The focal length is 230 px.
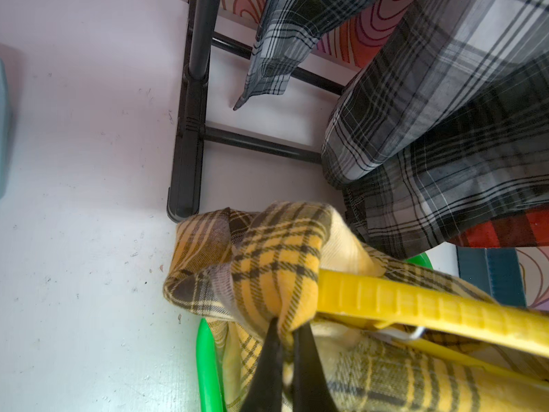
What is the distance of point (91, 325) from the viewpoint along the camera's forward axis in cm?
25.6

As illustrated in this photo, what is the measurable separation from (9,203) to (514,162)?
496 mm

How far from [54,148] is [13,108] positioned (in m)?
0.056

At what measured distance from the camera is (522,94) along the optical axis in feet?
0.657

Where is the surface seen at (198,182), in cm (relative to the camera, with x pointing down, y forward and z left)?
(-3.0, 31.3, 10.2)

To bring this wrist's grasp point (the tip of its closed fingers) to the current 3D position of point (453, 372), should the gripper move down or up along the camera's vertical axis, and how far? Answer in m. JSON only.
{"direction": "down", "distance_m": 0.021}

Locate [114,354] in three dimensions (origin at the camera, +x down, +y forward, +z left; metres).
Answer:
(0.154, 0.259, 0.176)

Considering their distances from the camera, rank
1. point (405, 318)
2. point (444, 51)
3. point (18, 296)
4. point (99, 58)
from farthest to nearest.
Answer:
point (99, 58), point (18, 296), point (444, 51), point (405, 318)

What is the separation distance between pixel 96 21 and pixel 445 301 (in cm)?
48.1

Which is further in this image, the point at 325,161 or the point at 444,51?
the point at 325,161

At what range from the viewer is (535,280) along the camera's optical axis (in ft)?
1.878

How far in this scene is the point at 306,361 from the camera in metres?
0.071

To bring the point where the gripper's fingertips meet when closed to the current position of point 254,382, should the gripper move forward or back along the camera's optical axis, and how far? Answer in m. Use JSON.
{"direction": "back", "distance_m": 0.031}

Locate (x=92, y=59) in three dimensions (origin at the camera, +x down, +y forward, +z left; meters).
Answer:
(-0.183, 0.310, 0.243)

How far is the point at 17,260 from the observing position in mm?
242

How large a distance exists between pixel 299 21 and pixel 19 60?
0.341 meters

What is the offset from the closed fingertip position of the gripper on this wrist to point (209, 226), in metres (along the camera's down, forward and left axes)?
(-0.034, 0.088, 0.053)

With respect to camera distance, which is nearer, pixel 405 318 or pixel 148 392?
pixel 405 318

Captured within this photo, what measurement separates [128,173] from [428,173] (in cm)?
36.4

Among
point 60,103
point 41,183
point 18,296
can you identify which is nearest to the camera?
point 18,296

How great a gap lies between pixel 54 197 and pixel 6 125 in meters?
0.080

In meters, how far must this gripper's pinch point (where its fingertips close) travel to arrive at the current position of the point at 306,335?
0.019

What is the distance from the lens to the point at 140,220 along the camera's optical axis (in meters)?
0.296

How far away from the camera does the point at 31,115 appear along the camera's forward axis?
270 mm

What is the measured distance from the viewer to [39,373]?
23.3 centimetres

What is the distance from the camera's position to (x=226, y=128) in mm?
375
